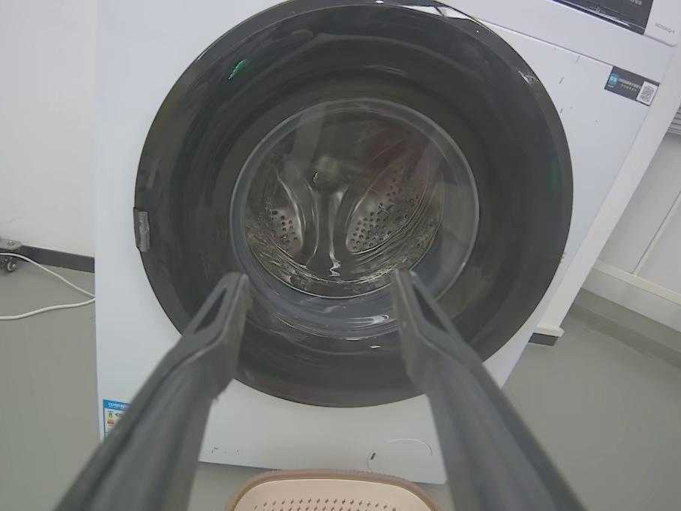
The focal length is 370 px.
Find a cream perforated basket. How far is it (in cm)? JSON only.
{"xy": [270, 494], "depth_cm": 50.6}
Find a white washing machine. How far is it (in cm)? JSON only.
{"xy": [600, 136], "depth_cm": 42.1}
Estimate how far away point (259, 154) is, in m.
0.422
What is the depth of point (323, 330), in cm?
52.6
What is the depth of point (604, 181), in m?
0.444
